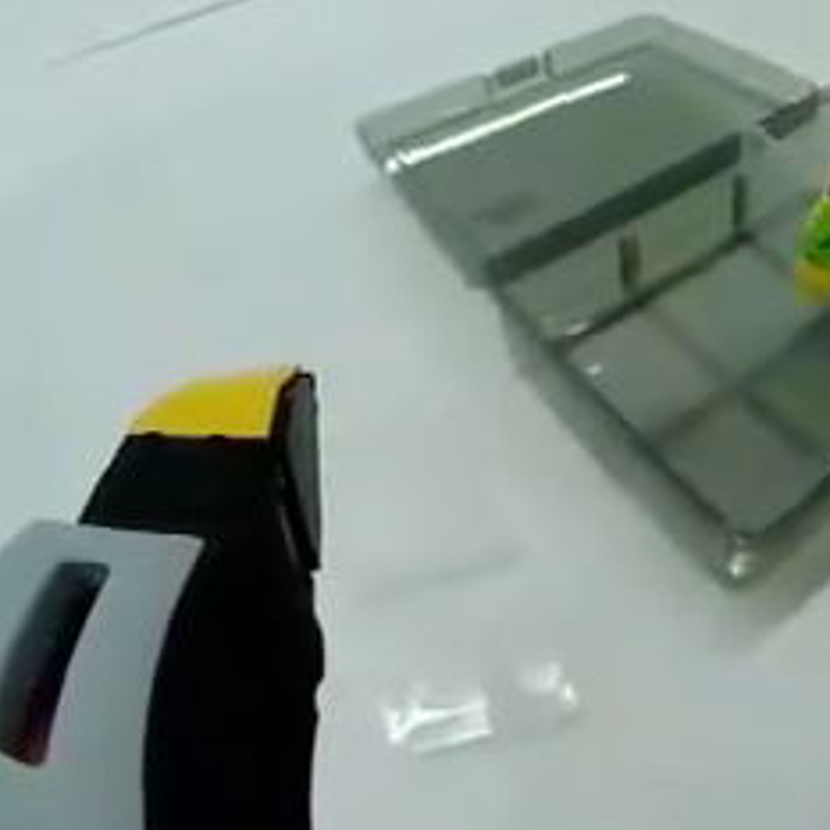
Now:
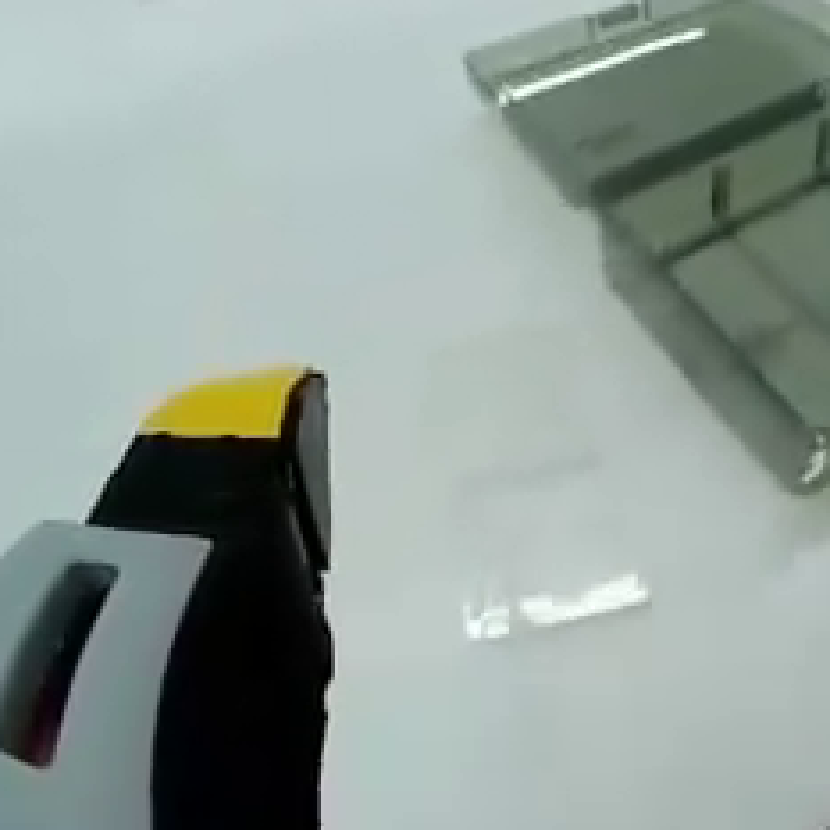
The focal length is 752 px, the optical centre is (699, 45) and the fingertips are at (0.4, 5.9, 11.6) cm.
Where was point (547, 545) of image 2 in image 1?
[470, 648]
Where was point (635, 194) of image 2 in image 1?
[538, 270]
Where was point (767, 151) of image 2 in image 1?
[679, 214]
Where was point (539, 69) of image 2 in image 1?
[435, 132]
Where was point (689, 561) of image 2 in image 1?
[619, 664]
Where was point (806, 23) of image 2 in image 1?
[716, 71]
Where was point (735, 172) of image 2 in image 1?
[644, 240]
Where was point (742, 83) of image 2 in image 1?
[650, 142]
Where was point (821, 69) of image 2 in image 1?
[734, 121]
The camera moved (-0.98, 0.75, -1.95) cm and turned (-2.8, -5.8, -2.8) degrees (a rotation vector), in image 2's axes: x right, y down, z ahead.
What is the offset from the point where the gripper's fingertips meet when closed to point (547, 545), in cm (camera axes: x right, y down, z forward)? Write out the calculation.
Same point in image 1: (470, 648)
Lens distortion: too large to triangulate
Depth ≈ 17.3 cm
Right of the camera ≈ -4.2 cm
Down from the camera ≈ 14.0 cm
From the fingertips = (right, down, depth) − fingertips = (-4.2, 14.0, 17.3) − (0.4, 5.9, 11.6) = (-4.6, 8.1, 5.7) cm
Between the fingers? no
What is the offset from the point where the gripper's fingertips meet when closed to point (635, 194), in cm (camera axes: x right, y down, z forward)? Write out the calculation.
Same point in image 1: (538, 270)
Lens distortion: too large to triangulate
Depth ≈ 25.3 cm
Right of the camera = (x − centre x) × depth / focal length = (635 − 699) × 25.3 / 752 = -2.2 cm
Down from the camera = (y − centre y) × depth / focal length = (194 − 45) × 25.3 / 752 = 5.0 cm
From the fingertips = (right, down, depth) − fingertips = (-2.2, 5.0, 25.3) − (0.4, 5.9, 11.6) = (-2.6, -0.9, 13.7) cm
Between the fingers? no
